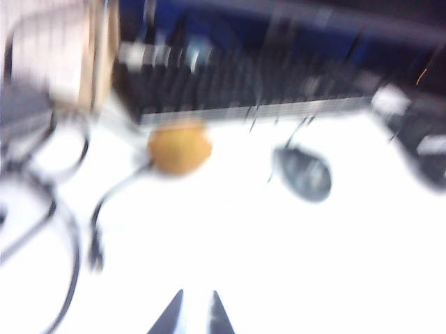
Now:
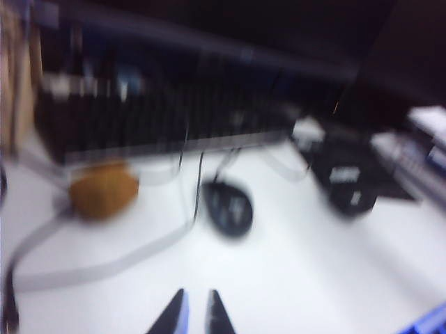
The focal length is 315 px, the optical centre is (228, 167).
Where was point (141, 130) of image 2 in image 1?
[213, 93]
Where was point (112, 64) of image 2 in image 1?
[183, 35]
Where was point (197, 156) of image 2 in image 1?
[270, 123]
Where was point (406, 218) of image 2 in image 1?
out of view
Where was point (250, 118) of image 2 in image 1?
[325, 84]
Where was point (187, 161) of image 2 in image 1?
[259, 128]
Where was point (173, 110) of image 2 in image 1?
[244, 76]
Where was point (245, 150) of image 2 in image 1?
[320, 119]
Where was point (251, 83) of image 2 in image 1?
[325, 52]
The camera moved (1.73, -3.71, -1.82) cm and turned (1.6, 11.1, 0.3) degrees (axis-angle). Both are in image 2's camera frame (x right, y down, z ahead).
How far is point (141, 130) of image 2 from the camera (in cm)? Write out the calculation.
Match in image 1: (213, 93)
Lens distortion: small
With the camera's turn undone = (213, 93) rotated by (-1.6, -11.1, -0.3) degrees = (150, 101)
Shift in y = 101 − 130 = -29 px
Pixels from centre = 101 − 167 = -66 px
Depth = (focal length × move down − pixels from centre × move ahead) / shift = (315 × (-3.71) − (-66) × (-1.82)) / (-29) = (-1168.65 − 120.12) / (-29) = -1288.77 / (-29) = 44.4 cm
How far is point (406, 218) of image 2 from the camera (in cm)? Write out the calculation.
Match in image 1: out of view, so can't triangulate
Estimated depth ≈ 57.2 cm
